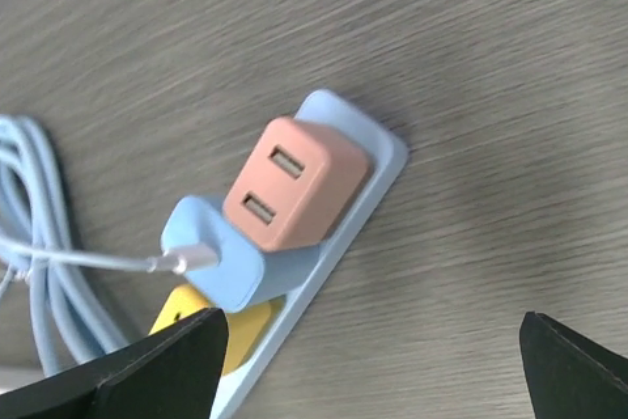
<question>State whether the light blue plug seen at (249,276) appears to the right or left of the fingertips in the image.</question>
<answer>left</answer>
<question>Estimate from the photo: is the light blue power strip more than 20cm from the gripper's fingertips in a straight line? Reply YES or NO.</question>
<answer>NO</answer>
<question>To get the light blue power strip to the light blue plug, which way does it have to go in the frame: down or up?</question>
<answer>down</answer>
<question>Will the fingertips go beyond the light blue plug if the gripper is pushed forward 4cm? Reply YES or NO.</question>
<answer>YES</answer>
